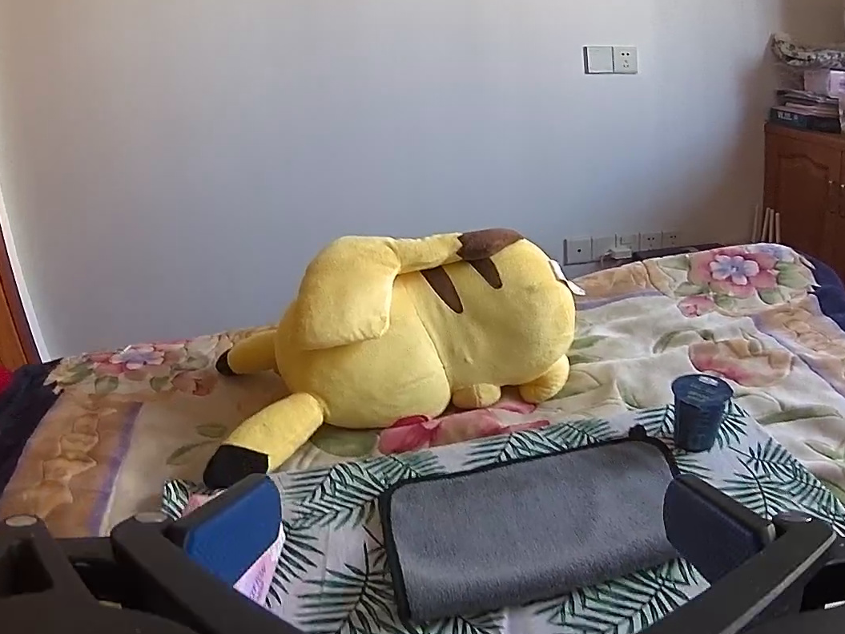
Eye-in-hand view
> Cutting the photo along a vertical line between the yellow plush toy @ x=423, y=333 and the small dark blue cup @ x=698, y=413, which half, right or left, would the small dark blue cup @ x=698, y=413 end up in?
Right.
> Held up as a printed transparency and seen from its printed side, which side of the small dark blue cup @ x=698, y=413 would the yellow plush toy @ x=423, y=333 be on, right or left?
Left.
